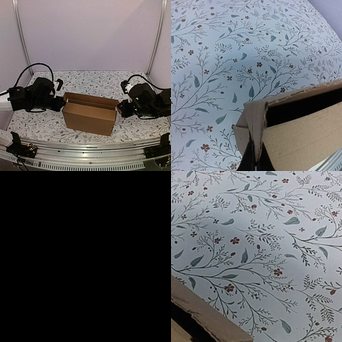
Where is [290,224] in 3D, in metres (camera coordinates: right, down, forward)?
(0.069, -0.063, 0.385)

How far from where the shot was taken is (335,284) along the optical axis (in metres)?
0.320

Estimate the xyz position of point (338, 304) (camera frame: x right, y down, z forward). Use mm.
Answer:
(139, 77, 304)

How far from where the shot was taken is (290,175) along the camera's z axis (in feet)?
1.494

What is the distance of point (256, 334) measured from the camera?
0.294 metres

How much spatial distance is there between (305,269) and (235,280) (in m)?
0.125

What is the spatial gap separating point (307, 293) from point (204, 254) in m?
0.204

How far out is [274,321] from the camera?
0.302 meters

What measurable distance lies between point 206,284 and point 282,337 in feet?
0.529

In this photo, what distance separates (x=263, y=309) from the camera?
1.023 feet

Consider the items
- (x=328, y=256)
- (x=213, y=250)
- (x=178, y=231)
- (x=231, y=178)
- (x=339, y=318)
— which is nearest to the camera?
(x=339, y=318)

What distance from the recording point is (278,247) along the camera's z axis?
1.192 ft

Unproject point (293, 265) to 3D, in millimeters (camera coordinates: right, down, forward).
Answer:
(66, 15, 344)

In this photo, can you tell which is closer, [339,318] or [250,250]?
[339,318]

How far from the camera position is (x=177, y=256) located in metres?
0.376

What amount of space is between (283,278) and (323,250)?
0.095 metres

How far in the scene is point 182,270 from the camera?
0.359 metres

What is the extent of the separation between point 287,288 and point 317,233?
12.8 cm

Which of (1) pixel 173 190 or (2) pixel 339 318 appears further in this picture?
(1) pixel 173 190

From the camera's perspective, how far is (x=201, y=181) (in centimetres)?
48.0

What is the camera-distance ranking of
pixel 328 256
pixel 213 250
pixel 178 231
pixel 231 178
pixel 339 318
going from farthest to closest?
pixel 231 178 → pixel 178 231 → pixel 213 250 → pixel 328 256 → pixel 339 318

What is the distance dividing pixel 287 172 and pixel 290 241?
0.207m

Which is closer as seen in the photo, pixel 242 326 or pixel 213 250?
pixel 242 326
